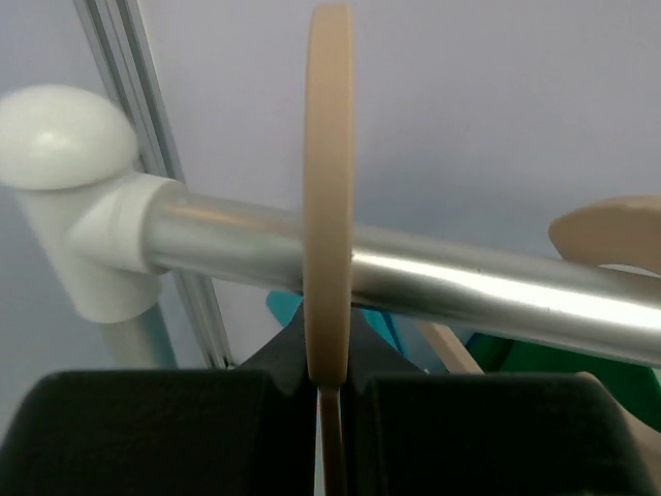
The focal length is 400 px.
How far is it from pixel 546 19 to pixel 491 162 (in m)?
0.094

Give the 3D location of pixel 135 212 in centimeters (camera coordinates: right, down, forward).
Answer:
(-4.7, -0.9, 9.5)

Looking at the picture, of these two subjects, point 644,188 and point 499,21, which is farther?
point 644,188

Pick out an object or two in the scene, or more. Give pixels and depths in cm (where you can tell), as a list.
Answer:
- rail [465, 284]: 9.5 cm
- beige wooden hanger [328, 207]

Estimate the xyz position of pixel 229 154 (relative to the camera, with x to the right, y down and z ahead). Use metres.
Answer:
(-0.093, -0.086, 0.358)

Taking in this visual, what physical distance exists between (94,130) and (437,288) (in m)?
0.086

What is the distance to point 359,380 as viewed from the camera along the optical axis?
7.2 cm

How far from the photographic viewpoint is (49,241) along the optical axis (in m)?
0.101

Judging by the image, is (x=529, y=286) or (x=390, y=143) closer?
(x=529, y=286)

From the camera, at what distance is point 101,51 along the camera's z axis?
0.302 metres

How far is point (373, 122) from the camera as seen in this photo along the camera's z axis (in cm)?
29.7

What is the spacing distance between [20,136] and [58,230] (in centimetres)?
2.4

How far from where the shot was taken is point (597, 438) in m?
0.031

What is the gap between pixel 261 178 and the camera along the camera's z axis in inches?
14.37

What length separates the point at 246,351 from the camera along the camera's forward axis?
615mm

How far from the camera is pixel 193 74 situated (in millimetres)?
317

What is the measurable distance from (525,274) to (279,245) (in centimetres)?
5.9

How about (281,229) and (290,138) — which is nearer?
(281,229)
